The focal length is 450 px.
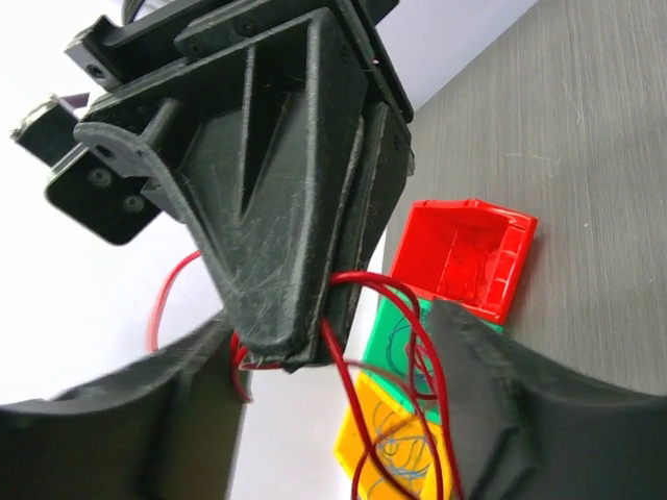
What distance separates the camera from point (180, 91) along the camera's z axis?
135mm

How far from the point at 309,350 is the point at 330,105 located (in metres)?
0.056

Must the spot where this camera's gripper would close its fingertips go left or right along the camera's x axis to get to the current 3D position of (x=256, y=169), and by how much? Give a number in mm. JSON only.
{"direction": "left", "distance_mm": 24}

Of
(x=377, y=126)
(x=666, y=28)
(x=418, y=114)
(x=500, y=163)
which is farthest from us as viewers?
(x=418, y=114)

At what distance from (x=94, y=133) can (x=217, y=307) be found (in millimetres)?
587

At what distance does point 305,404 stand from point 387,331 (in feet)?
0.692

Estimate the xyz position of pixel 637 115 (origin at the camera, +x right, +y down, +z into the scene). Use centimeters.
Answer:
(29.5, -13.1, 41.7)

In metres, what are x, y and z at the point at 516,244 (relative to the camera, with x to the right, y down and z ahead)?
(0.195, -0.006, 0.468)

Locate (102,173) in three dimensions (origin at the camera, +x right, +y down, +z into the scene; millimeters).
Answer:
(-97, -32, 194)

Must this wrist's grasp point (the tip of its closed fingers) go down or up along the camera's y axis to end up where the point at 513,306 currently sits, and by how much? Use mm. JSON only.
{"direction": "down", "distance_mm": 45}

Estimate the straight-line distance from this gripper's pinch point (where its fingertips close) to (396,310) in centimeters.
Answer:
47.4

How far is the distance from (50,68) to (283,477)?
71.7cm

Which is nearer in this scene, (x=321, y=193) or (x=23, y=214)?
(x=321, y=193)

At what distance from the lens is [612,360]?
0.371 meters

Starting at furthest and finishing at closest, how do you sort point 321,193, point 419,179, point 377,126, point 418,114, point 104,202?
point 418,114
point 419,179
point 104,202
point 377,126
point 321,193

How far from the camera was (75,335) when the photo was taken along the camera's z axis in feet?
2.044

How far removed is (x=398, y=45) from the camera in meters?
0.793

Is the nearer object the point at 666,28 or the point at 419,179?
the point at 666,28

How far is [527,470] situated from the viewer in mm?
72

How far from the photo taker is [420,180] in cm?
78.1

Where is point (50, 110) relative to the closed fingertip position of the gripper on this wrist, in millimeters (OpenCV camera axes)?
(-118, -74, 35)

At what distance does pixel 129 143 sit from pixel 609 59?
0.522 m

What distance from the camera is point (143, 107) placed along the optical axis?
144 millimetres

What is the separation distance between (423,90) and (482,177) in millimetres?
333

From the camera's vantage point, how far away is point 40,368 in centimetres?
59.7

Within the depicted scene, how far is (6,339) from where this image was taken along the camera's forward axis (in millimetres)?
591

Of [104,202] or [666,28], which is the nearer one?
[104,202]
